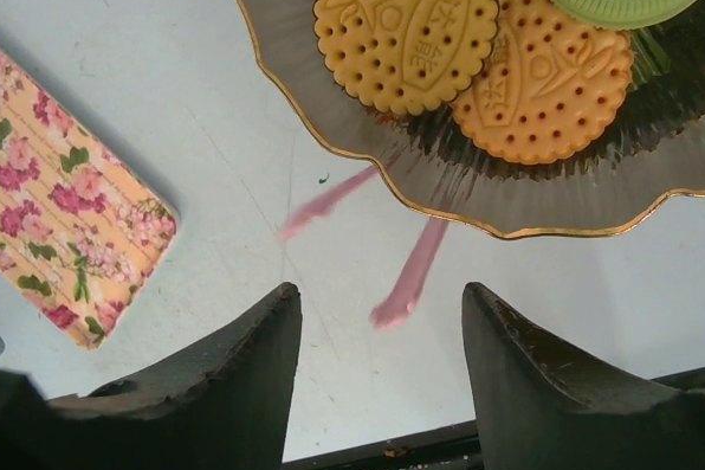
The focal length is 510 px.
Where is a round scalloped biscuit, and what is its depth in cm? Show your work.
Pixel: (407, 8)
Edges: (315, 30), (496, 30)
Size in the image = 496 - 315 = 181 px
Real size ~ 4.8 cm
Distance = focal length * real size / size in the image = 510 * 4.8 / 181 = 13.5 cm
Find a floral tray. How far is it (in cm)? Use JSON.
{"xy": [2, 165], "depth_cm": 50.8}
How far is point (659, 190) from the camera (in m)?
0.128
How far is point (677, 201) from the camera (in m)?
0.361
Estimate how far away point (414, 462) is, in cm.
49.1
